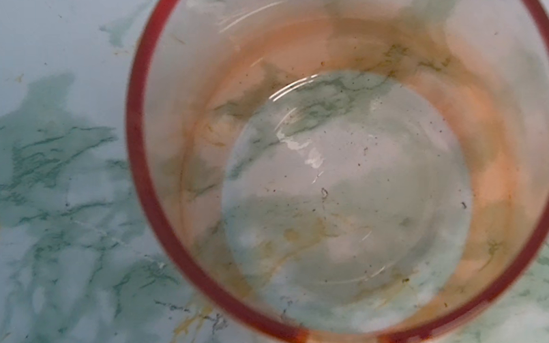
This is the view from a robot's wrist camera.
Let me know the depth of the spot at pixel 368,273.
15.9 centimeters

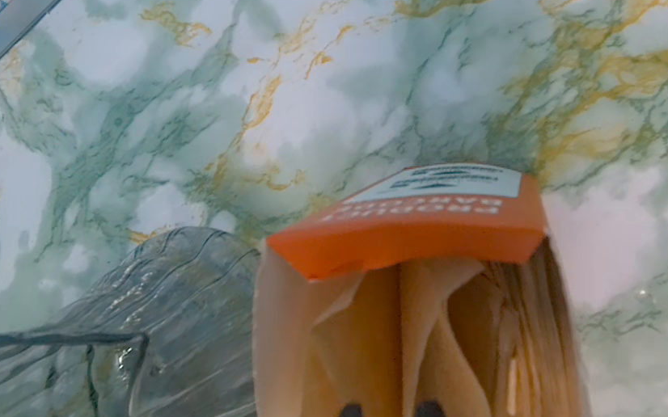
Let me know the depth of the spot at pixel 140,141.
27.4 centimeters

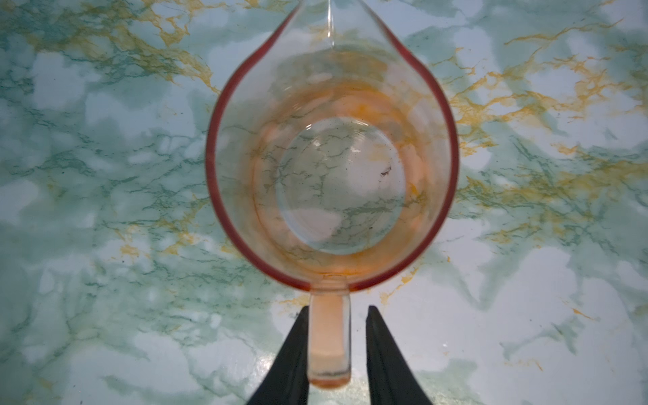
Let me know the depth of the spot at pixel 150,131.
16.2 centimeters

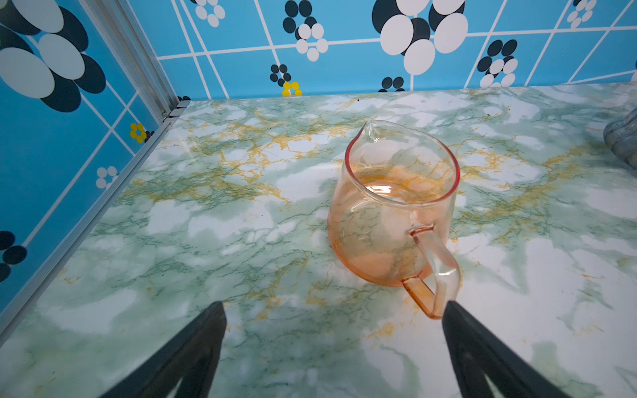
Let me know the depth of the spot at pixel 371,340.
15.9 centimeters

